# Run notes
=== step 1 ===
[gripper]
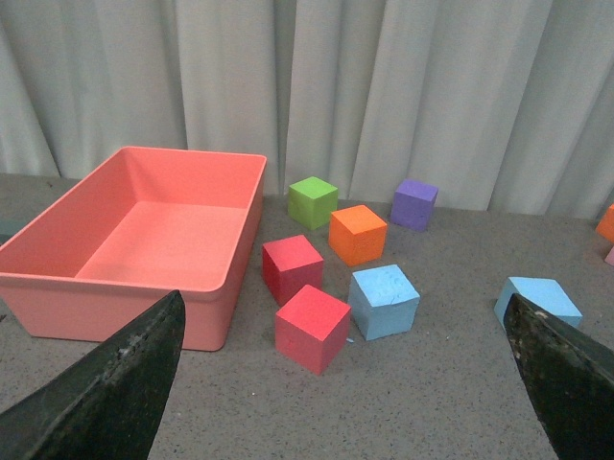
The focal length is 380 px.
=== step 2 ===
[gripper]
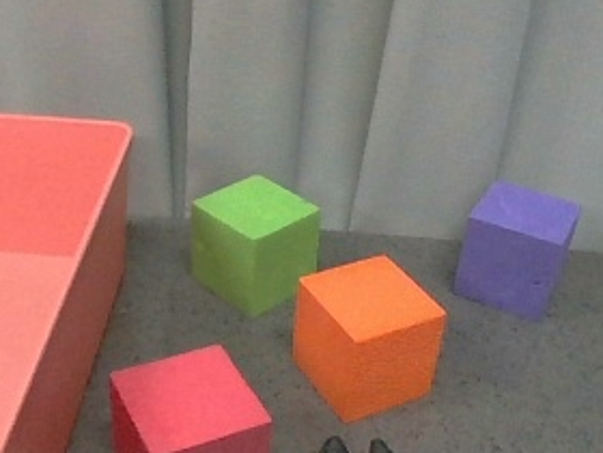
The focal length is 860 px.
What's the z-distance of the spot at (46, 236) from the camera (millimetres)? 583 mm.
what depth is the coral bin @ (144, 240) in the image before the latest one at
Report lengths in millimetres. 589 mm.
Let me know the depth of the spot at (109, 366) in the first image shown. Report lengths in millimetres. 70 mm.
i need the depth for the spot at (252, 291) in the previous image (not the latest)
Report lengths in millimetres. 510 mm.
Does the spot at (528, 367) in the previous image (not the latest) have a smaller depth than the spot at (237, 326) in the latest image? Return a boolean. True
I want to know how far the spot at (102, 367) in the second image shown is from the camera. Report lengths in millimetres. 501 mm.
